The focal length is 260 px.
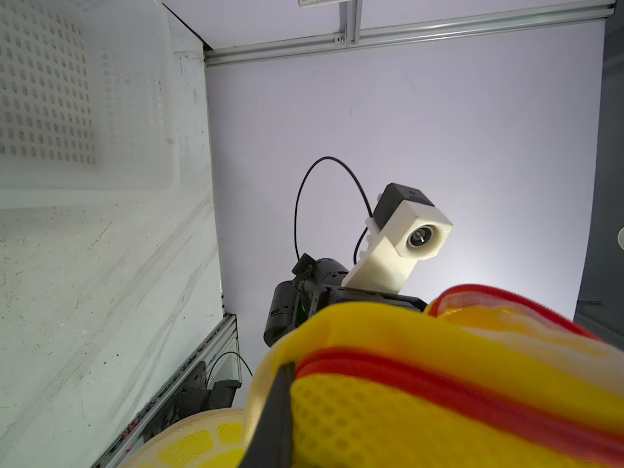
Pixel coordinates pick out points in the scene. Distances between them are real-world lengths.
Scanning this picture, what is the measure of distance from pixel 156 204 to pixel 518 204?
840mm

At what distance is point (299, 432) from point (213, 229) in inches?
28.15

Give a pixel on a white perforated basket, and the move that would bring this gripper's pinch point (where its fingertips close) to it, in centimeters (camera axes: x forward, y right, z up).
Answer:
(36, 101), offset (20.2, -32.2, 19.6)

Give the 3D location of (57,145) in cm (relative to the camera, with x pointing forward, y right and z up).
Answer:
(32.1, -32.2, 10.5)

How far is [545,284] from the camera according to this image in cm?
69.4

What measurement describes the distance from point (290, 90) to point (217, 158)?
11.13 inches

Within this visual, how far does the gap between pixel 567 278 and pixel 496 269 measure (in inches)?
6.37

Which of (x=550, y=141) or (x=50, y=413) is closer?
(x=50, y=413)

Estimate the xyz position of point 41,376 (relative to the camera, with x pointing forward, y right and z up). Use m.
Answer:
(0.311, -0.329, -0.162)

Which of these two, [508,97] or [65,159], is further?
[508,97]

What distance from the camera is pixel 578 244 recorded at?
66.7cm

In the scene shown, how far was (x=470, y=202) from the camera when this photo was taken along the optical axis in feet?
2.27

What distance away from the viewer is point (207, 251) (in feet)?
2.28

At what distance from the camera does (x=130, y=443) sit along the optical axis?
445 mm

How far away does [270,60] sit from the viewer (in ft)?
2.35

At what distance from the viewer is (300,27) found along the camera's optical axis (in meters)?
0.63

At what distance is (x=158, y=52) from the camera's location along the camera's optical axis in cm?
37.2

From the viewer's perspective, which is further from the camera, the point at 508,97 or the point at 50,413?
the point at 508,97

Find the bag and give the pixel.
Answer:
(421,405)
